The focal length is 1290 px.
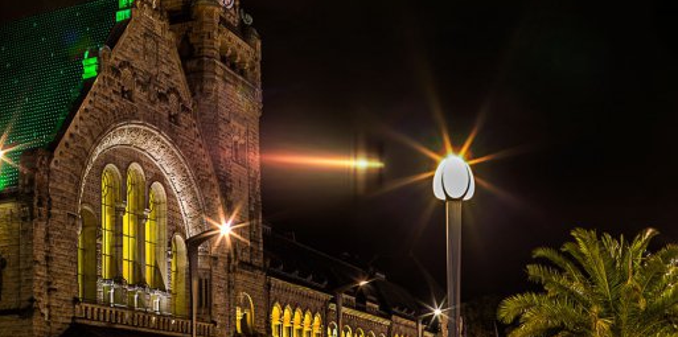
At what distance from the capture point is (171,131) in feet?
193

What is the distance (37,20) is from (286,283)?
26367 mm

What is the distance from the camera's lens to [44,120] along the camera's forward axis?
2073 inches

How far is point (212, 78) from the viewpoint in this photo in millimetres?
66270

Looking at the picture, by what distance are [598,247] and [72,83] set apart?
93.4 ft

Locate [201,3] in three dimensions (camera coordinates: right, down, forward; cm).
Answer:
(-711, -855, 6654)

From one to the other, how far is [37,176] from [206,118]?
18.4 m

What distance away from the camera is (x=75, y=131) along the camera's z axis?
51.2 meters

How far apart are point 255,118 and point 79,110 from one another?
20.6 metres

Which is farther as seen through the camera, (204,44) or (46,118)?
(204,44)

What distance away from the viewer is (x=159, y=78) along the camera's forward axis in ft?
192

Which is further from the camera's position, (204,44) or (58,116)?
(204,44)

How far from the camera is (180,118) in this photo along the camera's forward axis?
60.2 metres

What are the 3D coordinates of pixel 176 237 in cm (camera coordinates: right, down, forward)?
(-761, 322, 6039)

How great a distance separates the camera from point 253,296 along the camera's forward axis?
225 feet

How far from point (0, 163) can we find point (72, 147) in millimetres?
2839

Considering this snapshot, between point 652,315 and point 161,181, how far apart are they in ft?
104

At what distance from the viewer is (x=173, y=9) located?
223 feet

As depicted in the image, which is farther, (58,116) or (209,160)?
(209,160)

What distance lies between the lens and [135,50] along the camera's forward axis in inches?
2229

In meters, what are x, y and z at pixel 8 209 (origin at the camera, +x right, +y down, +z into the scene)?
(-12.63, 1.57, 49.04)
